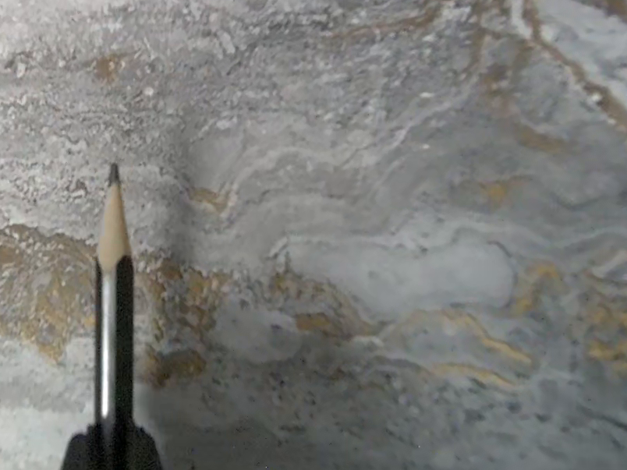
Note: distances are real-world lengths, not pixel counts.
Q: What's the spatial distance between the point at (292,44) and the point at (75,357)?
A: approx. 8.1cm
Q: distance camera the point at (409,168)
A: approx. 11.5cm
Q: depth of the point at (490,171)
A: approx. 11.5cm
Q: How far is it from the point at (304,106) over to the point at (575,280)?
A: approx. 5.5cm
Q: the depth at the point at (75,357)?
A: approx. 11.2cm
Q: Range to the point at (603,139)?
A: approx. 11.5cm
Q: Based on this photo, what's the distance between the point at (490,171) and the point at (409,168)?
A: approx. 1.4cm
